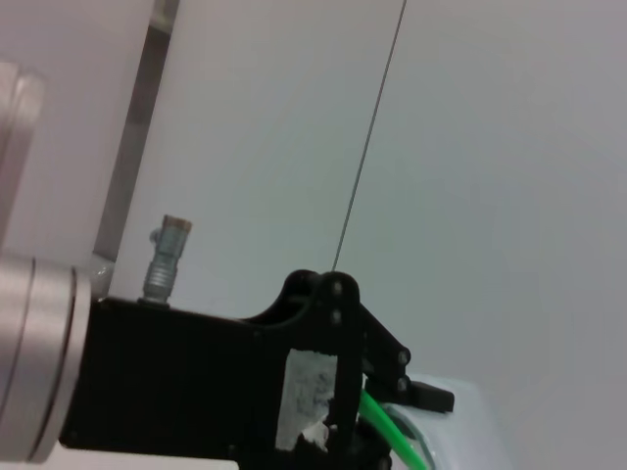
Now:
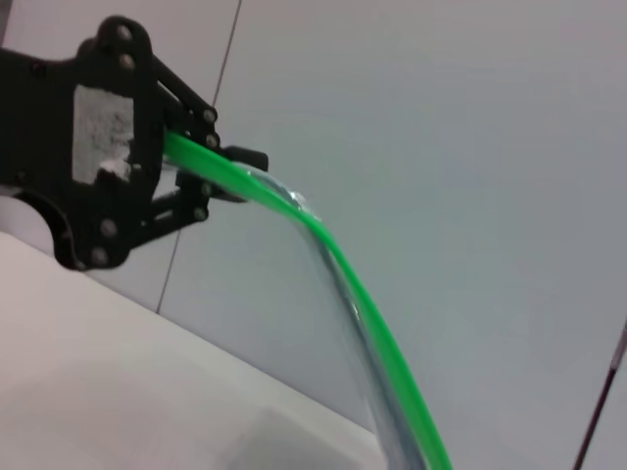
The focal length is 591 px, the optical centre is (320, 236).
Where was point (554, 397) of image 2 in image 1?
out of view
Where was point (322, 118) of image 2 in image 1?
[466, 231]
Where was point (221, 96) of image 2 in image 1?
[357, 207]
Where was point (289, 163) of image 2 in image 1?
[431, 275]
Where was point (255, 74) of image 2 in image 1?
[392, 186]
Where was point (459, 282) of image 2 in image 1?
out of view
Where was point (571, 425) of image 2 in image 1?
out of view
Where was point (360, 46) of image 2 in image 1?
[505, 159]
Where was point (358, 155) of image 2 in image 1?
[508, 270]
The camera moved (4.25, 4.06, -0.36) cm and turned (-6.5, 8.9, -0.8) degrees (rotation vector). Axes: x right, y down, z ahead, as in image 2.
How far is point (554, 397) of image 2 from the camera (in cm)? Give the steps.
In image 1: out of view, so can't triangulate
Estimated depth: about 40.6 cm
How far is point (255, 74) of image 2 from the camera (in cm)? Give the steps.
In image 1: (392, 186)
Lens distortion: small
Corrected for the turn = (392, 186) rotated by (6.5, -8.9, 0.8) degrees = (301, 118)
Disparity in x = 301 - 255 = 46 px
Pixels from centre = 301 - 320 = -19 px
Depth = (focal length * move right - pixels from centre * move ahead) / disparity = (591 * 4.25 - (-19) * (-0.36)) / 46 = (2511.75 - 6.84) / 46 = 2504.91 / 46 = 54.5 cm
